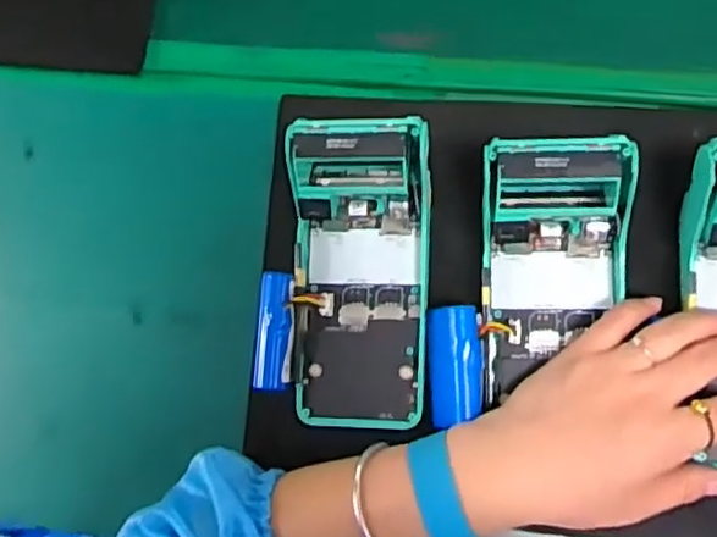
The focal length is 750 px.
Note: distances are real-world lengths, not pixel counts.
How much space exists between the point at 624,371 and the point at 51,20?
1.538 feet

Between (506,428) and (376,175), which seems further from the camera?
(376,175)

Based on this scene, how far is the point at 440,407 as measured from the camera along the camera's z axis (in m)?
0.418

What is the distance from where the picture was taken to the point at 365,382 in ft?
1.408

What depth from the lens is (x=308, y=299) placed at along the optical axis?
42.5 centimetres

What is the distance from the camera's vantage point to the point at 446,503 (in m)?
0.365

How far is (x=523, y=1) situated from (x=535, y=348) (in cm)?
33.8

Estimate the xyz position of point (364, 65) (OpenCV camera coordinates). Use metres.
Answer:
(0.004, -0.124, 0.456)

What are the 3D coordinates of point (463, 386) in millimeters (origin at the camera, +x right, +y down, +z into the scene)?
(57, 64, 406)

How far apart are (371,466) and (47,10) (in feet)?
1.352

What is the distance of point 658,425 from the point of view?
0.363 metres

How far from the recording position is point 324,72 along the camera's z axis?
0.459 meters

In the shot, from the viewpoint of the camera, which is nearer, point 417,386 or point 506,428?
point 506,428

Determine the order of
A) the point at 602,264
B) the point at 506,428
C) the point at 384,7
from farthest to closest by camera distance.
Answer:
the point at 384,7 > the point at 602,264 > the point at 506,428

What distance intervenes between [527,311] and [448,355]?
0.053 m

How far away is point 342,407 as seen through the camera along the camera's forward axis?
1.409ft

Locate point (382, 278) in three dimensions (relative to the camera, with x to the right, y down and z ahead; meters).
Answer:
(0.014, 0.006, 0.439)

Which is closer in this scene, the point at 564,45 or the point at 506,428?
the point at 506,428

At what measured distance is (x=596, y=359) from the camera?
0.383 m

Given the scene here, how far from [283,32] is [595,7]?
0.859ft

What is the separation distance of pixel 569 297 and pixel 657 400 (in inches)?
3.09

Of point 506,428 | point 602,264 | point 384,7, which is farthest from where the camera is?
point 384,7

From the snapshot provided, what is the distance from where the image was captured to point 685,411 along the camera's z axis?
364 millimetres
